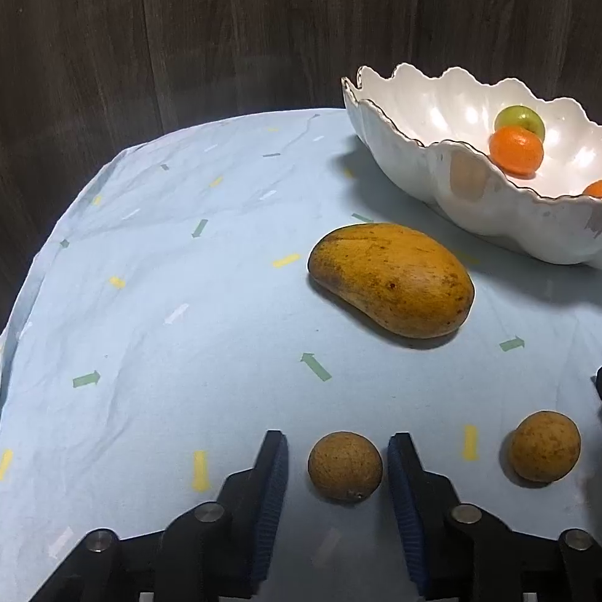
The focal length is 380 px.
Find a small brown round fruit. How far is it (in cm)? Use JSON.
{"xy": [343, 460], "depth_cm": 10.6}
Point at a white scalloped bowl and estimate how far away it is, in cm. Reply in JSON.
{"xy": [425, 130], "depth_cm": 28.7}
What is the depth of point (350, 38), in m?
0.421
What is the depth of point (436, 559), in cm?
6.6
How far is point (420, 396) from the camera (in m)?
0.141
